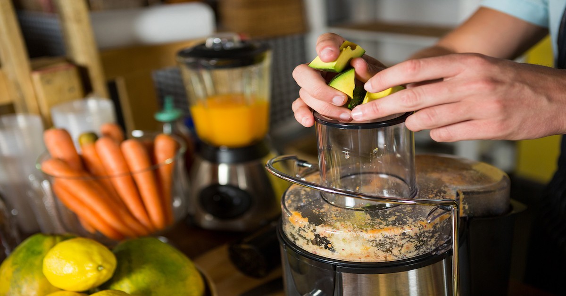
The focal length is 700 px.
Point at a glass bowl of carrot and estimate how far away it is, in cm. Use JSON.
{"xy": [115, 182], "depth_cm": 111.7}
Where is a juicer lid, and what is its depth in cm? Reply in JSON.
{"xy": [392, 220], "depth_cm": 82.2}
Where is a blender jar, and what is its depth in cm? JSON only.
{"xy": [228, 89], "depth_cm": 127.5}
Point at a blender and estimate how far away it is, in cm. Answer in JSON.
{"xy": [231, 133], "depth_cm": 123.3}
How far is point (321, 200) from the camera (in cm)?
87.4
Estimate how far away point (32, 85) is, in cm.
131.4
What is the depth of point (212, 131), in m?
1.242
